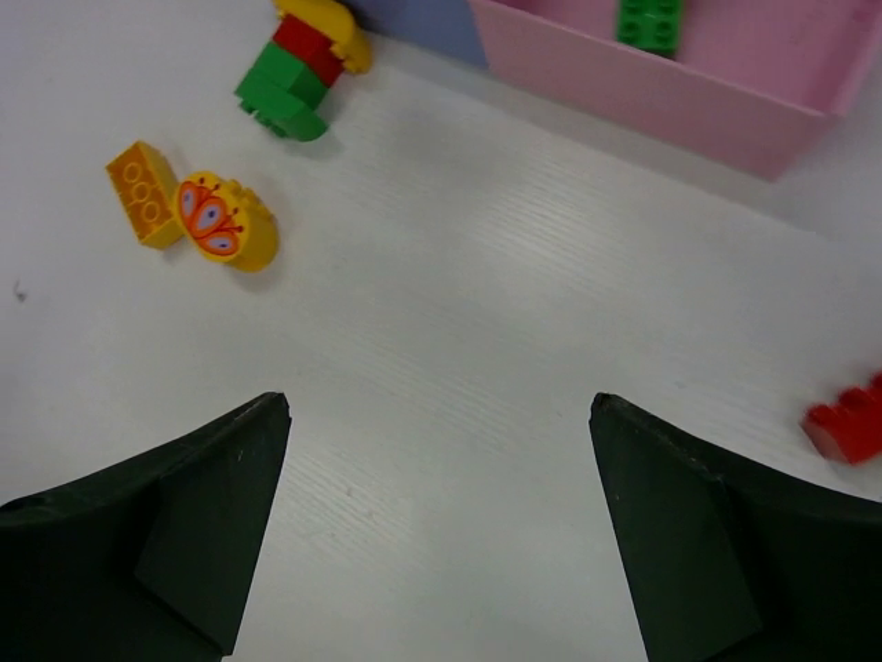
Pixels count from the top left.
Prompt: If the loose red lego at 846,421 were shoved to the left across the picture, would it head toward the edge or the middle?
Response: the middle

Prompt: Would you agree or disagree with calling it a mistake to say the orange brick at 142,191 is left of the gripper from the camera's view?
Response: disagree

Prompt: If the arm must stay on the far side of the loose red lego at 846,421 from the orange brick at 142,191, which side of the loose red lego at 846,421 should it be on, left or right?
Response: right

